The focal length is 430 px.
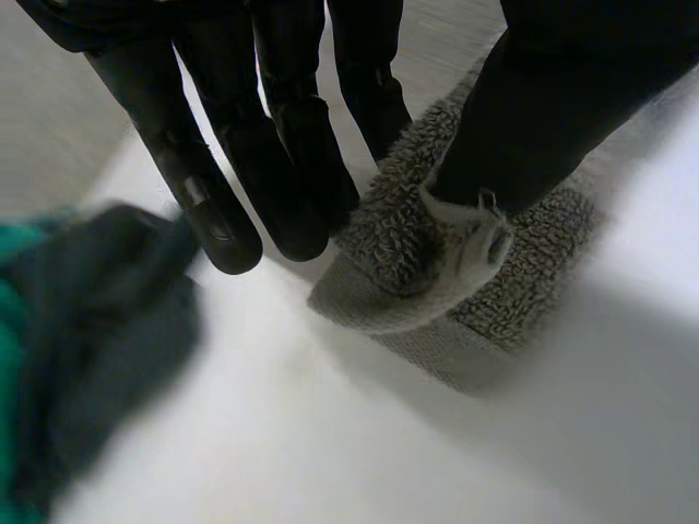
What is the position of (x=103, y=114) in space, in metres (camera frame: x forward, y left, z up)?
(0.605, 0.352, 0.216)

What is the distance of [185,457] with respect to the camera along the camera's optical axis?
226mm

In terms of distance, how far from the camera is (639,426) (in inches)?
5.17

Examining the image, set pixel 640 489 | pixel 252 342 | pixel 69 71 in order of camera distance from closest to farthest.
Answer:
pixel 640 489
pixel 252 342
pixel 69 71

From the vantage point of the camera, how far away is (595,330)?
5.80 inches

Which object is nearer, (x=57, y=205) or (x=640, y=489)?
(x=640, y=489)

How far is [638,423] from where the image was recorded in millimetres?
132

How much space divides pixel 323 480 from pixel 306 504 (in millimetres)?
12

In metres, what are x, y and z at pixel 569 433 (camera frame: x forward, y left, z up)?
(0.139, -0.072, -0.055)

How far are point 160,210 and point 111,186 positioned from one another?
0.752 feet

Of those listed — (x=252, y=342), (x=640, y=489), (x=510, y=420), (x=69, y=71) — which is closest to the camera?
(x=640, y=489)

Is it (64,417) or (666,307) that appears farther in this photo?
(64,417)

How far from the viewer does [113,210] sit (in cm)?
43.2

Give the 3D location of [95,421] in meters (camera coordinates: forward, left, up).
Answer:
(0.254, 0.152, -0.093)

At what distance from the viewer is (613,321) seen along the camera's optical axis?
0.146 metres

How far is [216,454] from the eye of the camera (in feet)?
0.702

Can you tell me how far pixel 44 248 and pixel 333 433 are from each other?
241 mm

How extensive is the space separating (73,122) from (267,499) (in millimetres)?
610

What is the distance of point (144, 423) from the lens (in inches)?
9.86

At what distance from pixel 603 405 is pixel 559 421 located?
0.57 inches

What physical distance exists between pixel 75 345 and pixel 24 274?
0.248 ft

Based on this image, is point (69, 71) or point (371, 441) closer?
point (371, 441)

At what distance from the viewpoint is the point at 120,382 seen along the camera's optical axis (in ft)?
0.838
